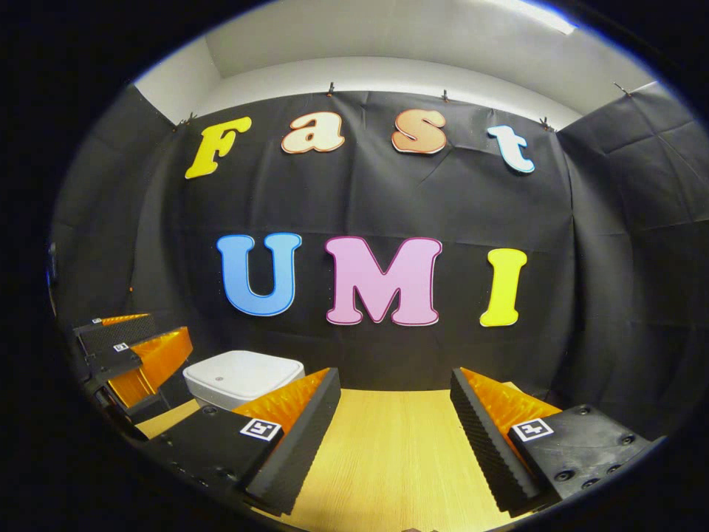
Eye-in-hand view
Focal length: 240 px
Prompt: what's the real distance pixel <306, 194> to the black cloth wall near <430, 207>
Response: 42 centimetres.

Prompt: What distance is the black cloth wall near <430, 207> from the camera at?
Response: 72 centimetres.

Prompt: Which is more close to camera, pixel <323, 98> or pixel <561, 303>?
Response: Pixel <561, 303>.

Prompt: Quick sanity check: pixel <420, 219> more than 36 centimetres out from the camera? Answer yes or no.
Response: Yes.

